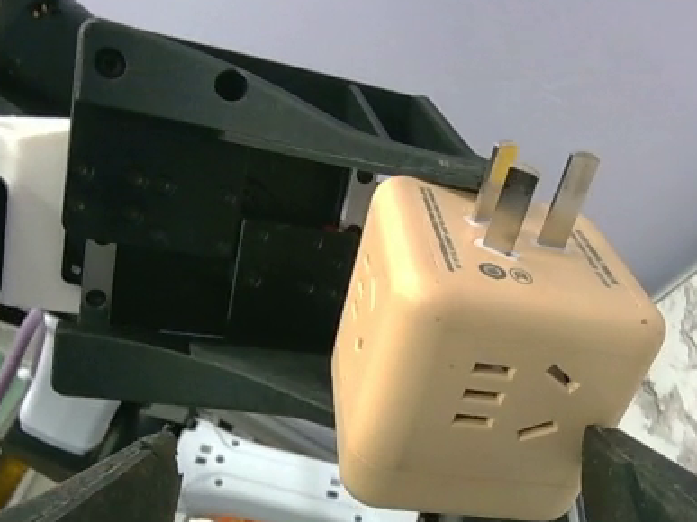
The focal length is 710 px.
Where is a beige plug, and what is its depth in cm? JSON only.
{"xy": [499, 333], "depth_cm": 12.5}
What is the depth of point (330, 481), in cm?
53.0
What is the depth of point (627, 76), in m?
0.605
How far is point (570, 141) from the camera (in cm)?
64.4
